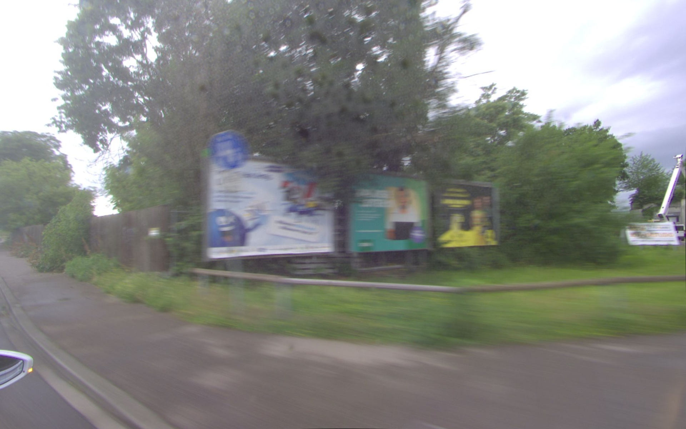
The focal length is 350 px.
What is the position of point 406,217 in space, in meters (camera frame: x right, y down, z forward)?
(2.27, -0.13, 12.65)

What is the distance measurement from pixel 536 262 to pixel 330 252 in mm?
9276

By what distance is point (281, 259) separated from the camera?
32.5ft

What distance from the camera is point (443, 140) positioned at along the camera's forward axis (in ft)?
34.7

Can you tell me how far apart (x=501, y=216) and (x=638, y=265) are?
6320mm

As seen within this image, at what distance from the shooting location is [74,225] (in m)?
13.2

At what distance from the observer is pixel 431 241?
43.2 feet

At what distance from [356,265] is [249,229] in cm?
405

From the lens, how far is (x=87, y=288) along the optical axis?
9.04m

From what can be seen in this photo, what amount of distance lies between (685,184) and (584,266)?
244 ft

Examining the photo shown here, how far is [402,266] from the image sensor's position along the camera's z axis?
12893 millimetres

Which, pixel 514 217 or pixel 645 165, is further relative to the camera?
pixel 645 165

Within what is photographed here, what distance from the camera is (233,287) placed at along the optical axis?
849 cm

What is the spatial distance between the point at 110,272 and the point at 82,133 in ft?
64.9

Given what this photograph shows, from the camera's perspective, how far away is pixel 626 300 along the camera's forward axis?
6606 mm

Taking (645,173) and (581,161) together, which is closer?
(581,161)

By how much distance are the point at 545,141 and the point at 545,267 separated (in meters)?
5.38

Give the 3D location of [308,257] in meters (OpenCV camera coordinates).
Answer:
(-1.23, 1.24, 12.30)

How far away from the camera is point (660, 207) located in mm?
63699

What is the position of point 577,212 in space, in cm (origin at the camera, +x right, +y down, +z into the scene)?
(992, -35, 1485)

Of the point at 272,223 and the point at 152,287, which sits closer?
the point at 152,287

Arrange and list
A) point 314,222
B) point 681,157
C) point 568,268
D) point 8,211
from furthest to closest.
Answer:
point 681,157 > point 8,211 > point 568,268 > point 314,222

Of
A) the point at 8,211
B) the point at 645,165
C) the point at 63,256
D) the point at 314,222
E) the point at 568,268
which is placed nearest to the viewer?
the point at 314,222
